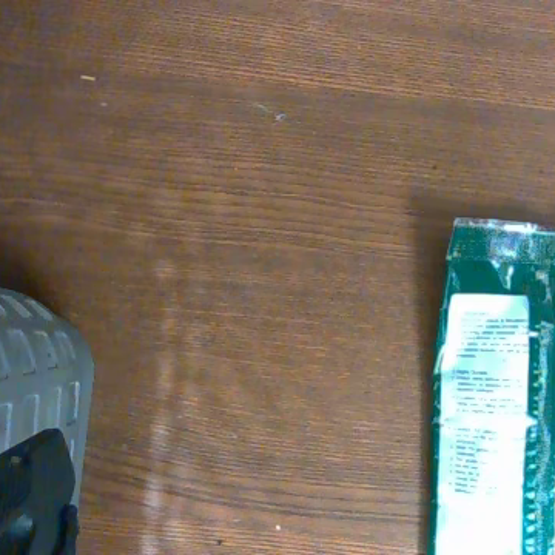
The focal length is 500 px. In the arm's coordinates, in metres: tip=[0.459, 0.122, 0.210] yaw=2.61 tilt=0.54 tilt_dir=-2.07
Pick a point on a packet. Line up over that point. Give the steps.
Packet: at (546, 347)
Spot straight below the gripper: (331, 363)
Offset right in the image: about 0.128 m
Offset up in the image: about 0.011 m
Image right, in the arm's axes = (cos(yaw), sin(yaw)) = (cos(2.61), sin(2.61)) = (-0.862, 0.507)
Image up, in the arm's axes = (-sin(yaw), cos(yaw)) = (-0.507, -0.862)
Move = offset right * image right + offset up * image up = 0.128 * (-0.862, 0.507) + 0.011 * (-0.507, -0.862) = (-0.116, 0.055) m
Goal = tip + move = (0.459, 0.122) + (-0.116, 0.055) = (0.343, 0.177) m
Length of the move = sqrt((-0.116)^2 + 0.055^2) = 0.128 m
Lined up already (within 0.02 m)? 0.128 >= 0.02, so no
